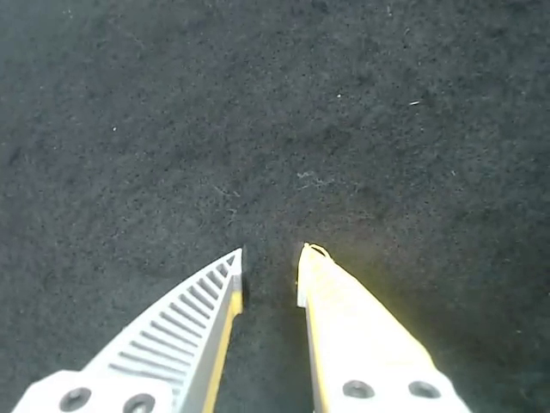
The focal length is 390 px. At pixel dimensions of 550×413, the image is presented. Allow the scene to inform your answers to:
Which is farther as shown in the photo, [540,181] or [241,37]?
[241,37]

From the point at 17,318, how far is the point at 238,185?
0.106 m

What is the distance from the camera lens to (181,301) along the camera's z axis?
0.106 metres

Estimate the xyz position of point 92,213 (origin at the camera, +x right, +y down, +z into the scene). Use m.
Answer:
(-0.071, 0.005, 0.160)

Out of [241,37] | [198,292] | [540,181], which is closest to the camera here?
[198,292]

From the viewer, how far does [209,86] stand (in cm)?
15.8

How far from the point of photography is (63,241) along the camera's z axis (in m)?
0.161

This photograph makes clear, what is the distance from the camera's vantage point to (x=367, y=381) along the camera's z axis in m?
0.075

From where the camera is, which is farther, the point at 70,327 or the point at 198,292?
the point at 70,327

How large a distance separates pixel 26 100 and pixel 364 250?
156 millimetres

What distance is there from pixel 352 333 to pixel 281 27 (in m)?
0.121

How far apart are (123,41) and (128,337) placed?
127mm

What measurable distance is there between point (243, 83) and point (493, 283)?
117 millimetres

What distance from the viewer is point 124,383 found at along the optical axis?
0.243 feet

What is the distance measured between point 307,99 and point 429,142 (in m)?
0.048

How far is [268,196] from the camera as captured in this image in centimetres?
14.9

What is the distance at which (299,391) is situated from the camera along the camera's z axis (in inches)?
5.48

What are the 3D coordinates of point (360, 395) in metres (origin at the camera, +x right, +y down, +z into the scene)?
(0.018, 0.037, 0.075)

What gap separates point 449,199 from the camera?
0.461 ft

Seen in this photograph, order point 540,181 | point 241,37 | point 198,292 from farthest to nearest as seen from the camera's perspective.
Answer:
point 241,37
point 540,181
point 198,292

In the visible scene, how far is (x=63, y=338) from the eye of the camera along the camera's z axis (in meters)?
0.156

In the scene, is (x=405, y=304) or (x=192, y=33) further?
(x=192, y=33)

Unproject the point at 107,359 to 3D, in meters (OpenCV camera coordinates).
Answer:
(-0.034, 0.034, 0.085)
